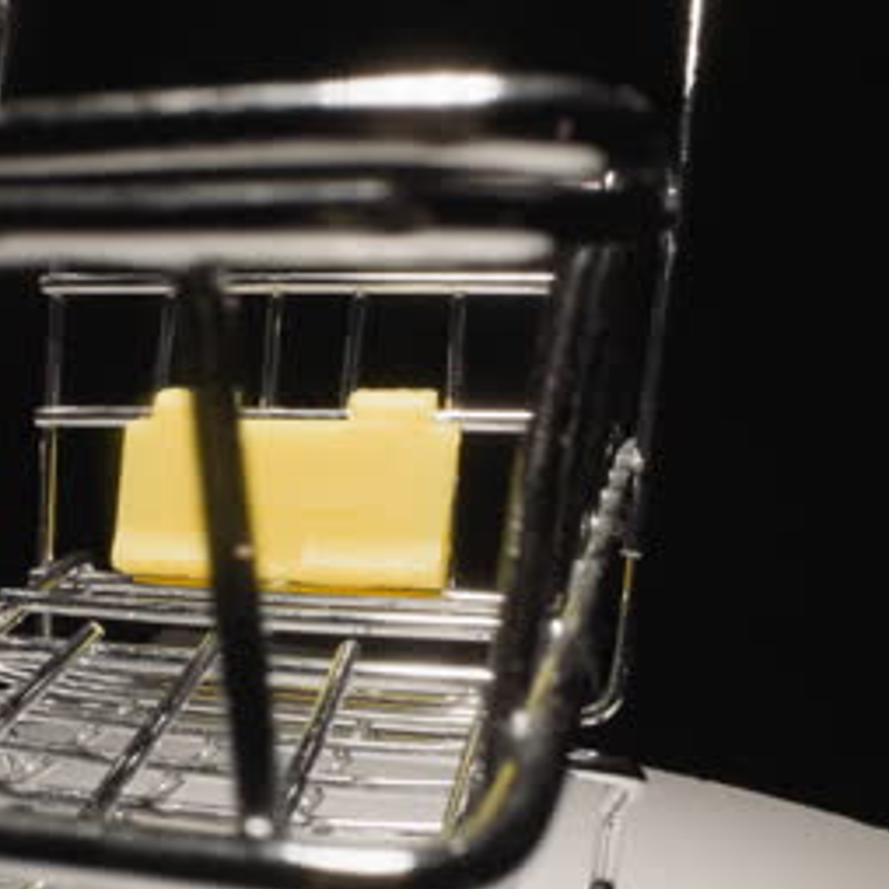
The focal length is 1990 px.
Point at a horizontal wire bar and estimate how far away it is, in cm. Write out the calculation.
Position in the image: (309, 285)
Edge pixels: (43, 285), (551, 281)
Apparent size = √((551 − 43)² + (285 − 281)²) = 508 px
True size ≈ 6.1 cm
Distance = focal length × true size / apparent size = 1990 × 6.1 / 508 = 23.9 cm
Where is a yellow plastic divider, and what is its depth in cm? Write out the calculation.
Position in the image: (302, 495)
Edge pixels: (117, 502), (453, 491)
Apparent size = √((453 − 117)² + (502 − 491)²) = 336 px
True size ≈ 3.9 cm
Distance = focal length × true size / apparent size = 1990 × 3.9 / 336 = 23.1 cm
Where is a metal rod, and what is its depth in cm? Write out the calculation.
Position in the image: (229, 551)
Edge pixels: (201, 271), (264, 831)
Apparent size = √((264 − 201)² + (831 − 271)²) = 564 px
True size ≈ 3.7 cm
Distance = focal length × true size / apparent size = 1990 × 3.7 / 564 = 13.1 cm
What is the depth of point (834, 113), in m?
0.321
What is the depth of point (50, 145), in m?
0.129
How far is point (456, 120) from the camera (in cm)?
12.6
